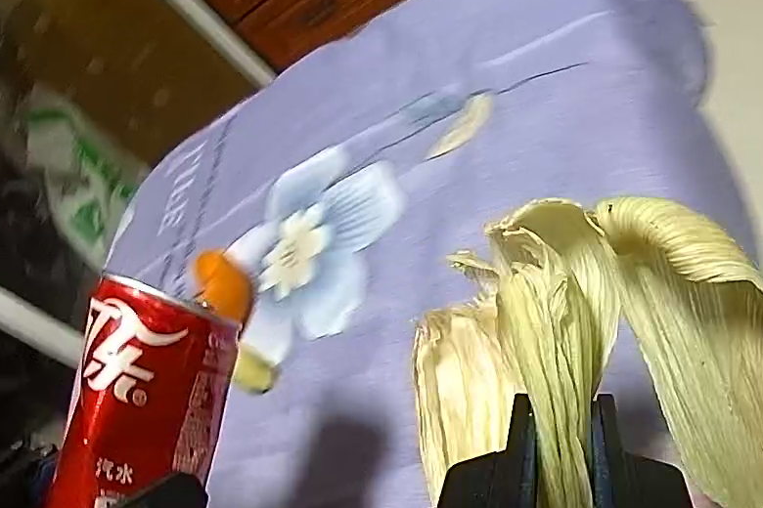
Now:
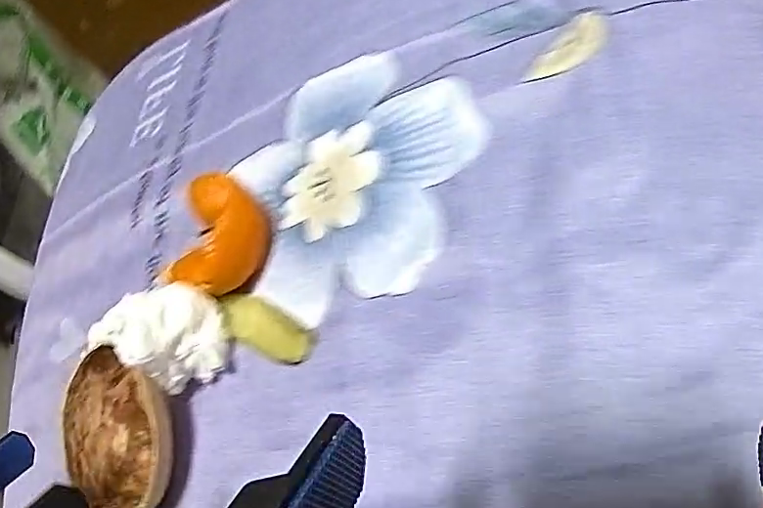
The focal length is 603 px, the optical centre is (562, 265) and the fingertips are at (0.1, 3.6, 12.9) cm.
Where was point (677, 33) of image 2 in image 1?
[549, 101]
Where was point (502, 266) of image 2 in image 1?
[401, 307]
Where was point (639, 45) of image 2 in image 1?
[517, 116]
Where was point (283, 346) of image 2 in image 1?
[254, 380]
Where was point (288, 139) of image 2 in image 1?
[267, 220]
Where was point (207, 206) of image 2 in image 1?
[203, 277]
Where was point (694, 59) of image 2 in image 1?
[558, 121]
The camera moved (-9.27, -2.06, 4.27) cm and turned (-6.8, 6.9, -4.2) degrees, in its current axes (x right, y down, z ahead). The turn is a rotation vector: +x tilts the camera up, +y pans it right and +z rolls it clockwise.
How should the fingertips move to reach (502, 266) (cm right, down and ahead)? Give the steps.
Match in image 1: (401, 307)
Lens distortion: small
Corrected for the turn = (401, 307) rotated by (6.8, -6.9, 4.2) degrees = (320, 220)
Disparity in x = 320 − 502 = -182 px
Pixels from centre = 320 − 562 = -242 px
Depth = (focal length × move right − pixels from centre × move ahead) ÷ disparity = (603 × (-9.27) − (-242) × 4.27) ÷ (-182) = (-5589.81 − (-1033.34)) ÷ (-182) = -4556.47 ÷ (-182) = 25.0 cm
Right of the camera = (x − centre x) × depth ÷ focal length = (502 − 562) × 25.0 ÷ 603 = -2.5 cm
Down from the camera = (y − centre y) × depth ÷ focal length = (266 − 265) × 25.0 ÷ 603 = 0.0 cm
Offset = (right, down, depth) − fingertips = (-2.5, 0.0, 25.0) − (0.1, 3.6, 12.9) = (-2.6, -3.6, 12.1) cm
Would the fingertips close on that exact spot? no
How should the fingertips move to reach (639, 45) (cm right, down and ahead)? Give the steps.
Match in image 1: (517, 116)
Lens distortion: small
Corrected for the turn = (517, 116) rotated by (6.8, -6.9, 4.2) degrees = (454, 28)
Disparity in x = 454 − 639 = -185 px
Pixels from centre = 454 − 562 = -108 px
Depth = (focal length × move right − pixels from centre × move ahead) ÷ disparity = (603 × (-9.27) − (-108) × 4.27) ÷ (-185) = (-5589.81 − (-461.16)) ÷ (-185) = -5128.65 ÷ (-185) = 27.7 cm
Right of the camera ≈ 3.7 cm
Down from the camera ≈ -10.7 cm
Offset = (right, down, depth) − fingertips = (3.7, -10.7, 27.7) − (0.1, 3.6, 12.9) = (3.6, -14.3, 14.8) cm
Would the fingertips close on that exact spot? no
